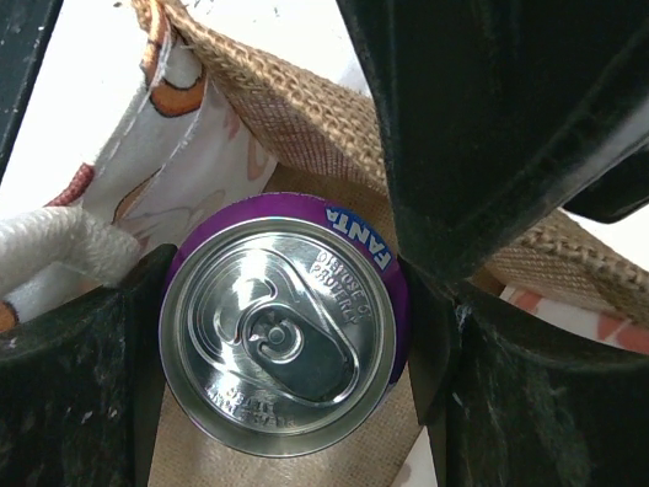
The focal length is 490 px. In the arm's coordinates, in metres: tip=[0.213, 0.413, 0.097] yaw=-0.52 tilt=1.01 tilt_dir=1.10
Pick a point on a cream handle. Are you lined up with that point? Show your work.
Cream handle: pixel (28, 247)
Going straight down, the gripper lands at: (289, 253)
Offset right in the image ≈ -0.040 m
Offset up in the image ≈ 0.001 m
Image right, in the arm's axes = (cos(yaw), sin(yaw)) = (cos(-0.52), sin(-0.52)) = (0.868, -0.497)
Image up, in the arm's axes = (-sin(yaw), cos(yaw)) = (0.497, 0.868)
Move = offset right · image right + offset up · image up = -0.040 · (0.868, -0.497) + 0.001 · (0.497, 0.868) = (-0.034, 0.021) m
Goal = tip + move = (0.213, 0.413) + (-0.034, 0.021) = (0.179, 0.434) m
Distance to move = √((-0.034)² + 0.021²) = 0.040 m
Lined up (within 0.02 m)? 0.040 ≥ 0.02, so no
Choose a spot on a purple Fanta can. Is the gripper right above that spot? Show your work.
Purple Fanta can: pixel (279, 346)
Going straight down, the gripper lands at: (289, 253)
Offset right in the image ≈ 0.001 m
Offset up in the image ≈ -0.020 m
Image right, in the arm's axes = (cos(yaw), sin(yaw)) = (cos(-0.52), sin(-0.52)) = (0.868, -0.497)
Image up, in the arm's axes = (-sin(yaw), cos(yaw)) = (0.497, 0.868)
Move = offset right · image right + offset up · image up = 0.001 · (0.868, -0.497) + (-0.020) · (0.497, 0.868) = (-0.009, -0.018) m
Goal = tip + move = (0.213, 0.413) + (-0.009, -0.018) = (0.204, 0.395) m
Distance to move = √((-0.009)² + (-0.018)²) = 0.02012 m
Lined up (within 0.02 m)? 0.02012 ≥ 0.02, so no
